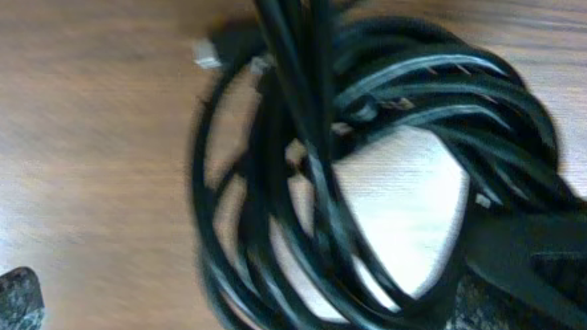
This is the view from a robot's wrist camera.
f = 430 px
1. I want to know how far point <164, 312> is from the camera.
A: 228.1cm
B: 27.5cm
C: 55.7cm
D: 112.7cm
B
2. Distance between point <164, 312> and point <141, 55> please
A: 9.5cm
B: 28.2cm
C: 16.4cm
C
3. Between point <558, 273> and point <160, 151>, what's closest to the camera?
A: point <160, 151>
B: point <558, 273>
B
